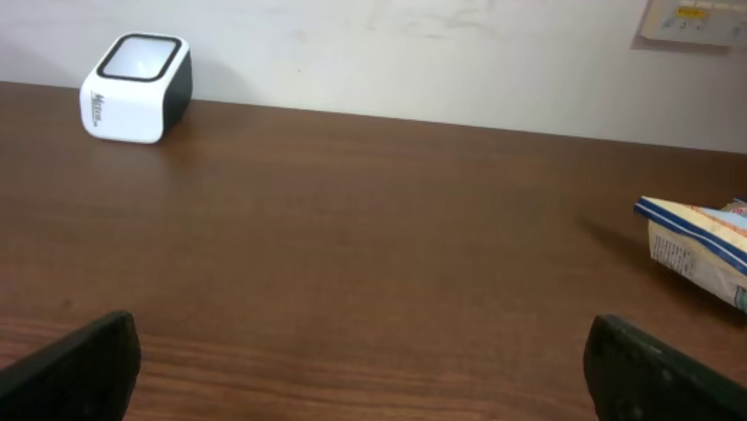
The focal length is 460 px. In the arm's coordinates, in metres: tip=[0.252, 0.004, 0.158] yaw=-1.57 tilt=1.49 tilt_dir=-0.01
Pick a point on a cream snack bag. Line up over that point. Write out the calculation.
Cream snack bag: at (740, 248)
Spot straight below the gripper: below the image
Error right in the image ≈ 0.282 m
Error up in the image ≈ 0.195 m
Image right, in the arm's axes = (cos(yaw), sin(yaw)) = (cos(-1.57), sin(-1.57)) = (0.001, -1.000)
Image up, in the arm's axes = (-sin(yaw), cos(yaw)) = (1.000, 0.001)
Move = error right · image right + error up · image up = 0.282 · (0.001, -1.000) + 0.195 · (1.000, 0.001) = (0.195, -0.282) m
New position = tip + move = (0.252, 0.004) + (0.195, -0.282) = (0.447, -0.278) m
Distance to move = √(0.195² + (-0.282)²) = 0.343 m
Lined up already (within 0.02 m)? 0.343 ≥ 0.02, so no
